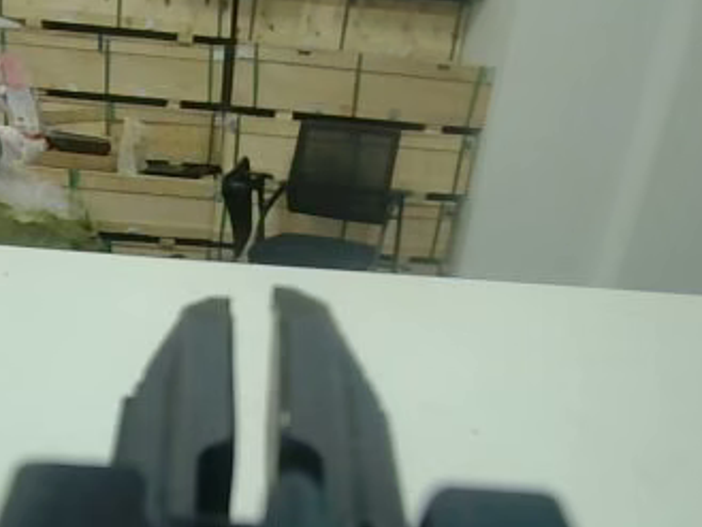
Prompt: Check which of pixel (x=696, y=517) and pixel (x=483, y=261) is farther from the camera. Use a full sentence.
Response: From the camera's viewpoint, the farther of pixel (x=696, y=517) and pixel (x=483, y=261) is pixel (x=483, y=261).

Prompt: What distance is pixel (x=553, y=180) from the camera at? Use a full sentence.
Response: The z-distance from the camera to pixel (x=553, y=180) is 2.8 m.

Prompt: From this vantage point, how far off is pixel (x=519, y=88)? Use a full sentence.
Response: Looking through the camera, pixel (x=519, y=88) is about 2.8 m away.

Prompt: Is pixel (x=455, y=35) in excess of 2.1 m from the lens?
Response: yes

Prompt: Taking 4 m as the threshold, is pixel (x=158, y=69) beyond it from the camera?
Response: no

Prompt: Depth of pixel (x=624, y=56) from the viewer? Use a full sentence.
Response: The z-distance from the camera to pixel (x=624, y=56) is 2.7 m.

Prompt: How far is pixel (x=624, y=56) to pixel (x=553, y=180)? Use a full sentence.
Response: A straight line from pixel (x=624, y=56) to pixel (x=553, y=180) would be 0.5 m long.

